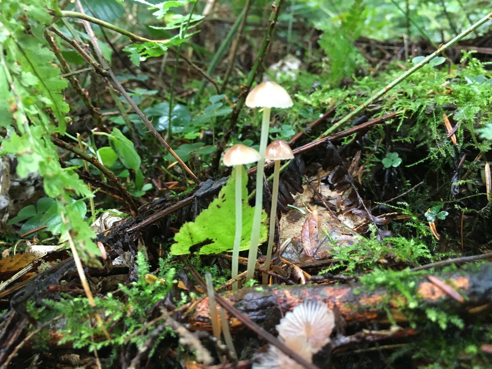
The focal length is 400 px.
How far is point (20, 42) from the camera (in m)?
0.167
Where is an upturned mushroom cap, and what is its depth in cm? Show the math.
Position in the image: (308, 324)
Edges: (277, 324), (334, 324)
Size in pixels = 334 - 277 = 57 px
Actual size ≈ 2.1 cm
Distance from the camera = focal length * actual size / size in pixels = 400 * 2.1 / 57 = 14.7 cm
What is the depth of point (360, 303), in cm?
14.7
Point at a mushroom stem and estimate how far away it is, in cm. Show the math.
Position in the image: (258, 197)
Edges: (250, 278), (266, 107)
Size in pixels = sqrt((266 - 250)^2 + (278 - 107)^2) = 172 px
Actual size ≈ 7.4 cm
Distance from the camera = focal length * actual size / size in pixels = 400 * 7.4 / 172 = 17.2 cm
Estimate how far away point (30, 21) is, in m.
0.177
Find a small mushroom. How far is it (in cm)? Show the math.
Position in the image: (265, 102)
Edges: (249, 279), (270, 81)
Size in pixels = sqrt((270 - 249)^2 + (279 - 81)^2) = 199 px
Actual size ≈ 8.2 cm
Distance from the camera = focal length * actual size / size in pixels = 400 * 8.2 / 199 = 16.5 cm
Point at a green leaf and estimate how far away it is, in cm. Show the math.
Position in the image: (219, 224)
Edges: (173, 254), (247, 203)
Size in pixels = sqrt((247 - 173)^2 + (254 - 203)^2) = 90 px
Actual size ≈ 4.0 cm
Distance from the camera = focal length * actual size / size in pixels = 400 * 4.0 / 90 = 17.8 cm
